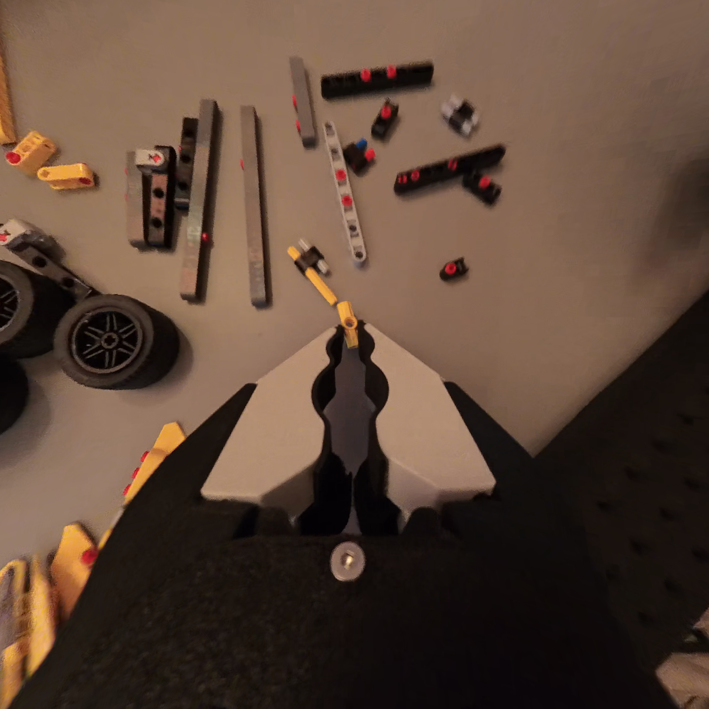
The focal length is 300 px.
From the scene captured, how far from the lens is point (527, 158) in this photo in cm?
19.0

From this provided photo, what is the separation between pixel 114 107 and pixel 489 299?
0.806ft

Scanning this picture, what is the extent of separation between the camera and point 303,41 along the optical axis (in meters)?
0.19

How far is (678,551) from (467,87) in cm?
28.5

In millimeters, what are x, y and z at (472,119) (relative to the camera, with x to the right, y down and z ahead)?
(73, -146, 185)

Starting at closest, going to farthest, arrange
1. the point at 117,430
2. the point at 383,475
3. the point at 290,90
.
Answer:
1. the point at 383,475
2. the point at 117,430
3. the point at 290,90

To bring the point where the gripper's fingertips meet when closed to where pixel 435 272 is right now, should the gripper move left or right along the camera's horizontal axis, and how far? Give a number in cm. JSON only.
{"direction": "right", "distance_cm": 4.8}

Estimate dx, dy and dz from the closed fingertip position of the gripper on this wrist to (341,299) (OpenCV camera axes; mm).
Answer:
(-7, -17, 16)

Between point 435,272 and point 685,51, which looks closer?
point 435,272

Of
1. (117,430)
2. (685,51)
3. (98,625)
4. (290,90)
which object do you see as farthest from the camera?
(685,51)

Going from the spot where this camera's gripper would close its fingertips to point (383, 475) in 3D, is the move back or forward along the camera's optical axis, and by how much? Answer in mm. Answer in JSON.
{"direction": "back", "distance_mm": 81}

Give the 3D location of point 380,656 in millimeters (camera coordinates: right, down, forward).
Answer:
(3, 41, 40)

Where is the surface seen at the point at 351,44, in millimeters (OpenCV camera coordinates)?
(-2, -200, 191)

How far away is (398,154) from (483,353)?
0.13 meters

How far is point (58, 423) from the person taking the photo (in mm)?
147

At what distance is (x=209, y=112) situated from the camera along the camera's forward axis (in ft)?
0.55

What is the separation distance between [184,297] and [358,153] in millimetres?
127

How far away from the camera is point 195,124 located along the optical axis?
0.17 meters

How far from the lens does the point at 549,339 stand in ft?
0.57

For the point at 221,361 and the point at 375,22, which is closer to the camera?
the point at 221,361

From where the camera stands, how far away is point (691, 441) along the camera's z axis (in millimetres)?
151

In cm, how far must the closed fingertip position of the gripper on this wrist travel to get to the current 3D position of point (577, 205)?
16.6

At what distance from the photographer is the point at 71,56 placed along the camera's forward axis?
0.17 meters

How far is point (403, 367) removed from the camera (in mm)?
103

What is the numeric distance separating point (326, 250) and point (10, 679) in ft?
0.76

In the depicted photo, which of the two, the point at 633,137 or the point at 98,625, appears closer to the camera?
the point at 98,625

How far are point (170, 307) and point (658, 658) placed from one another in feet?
0.95
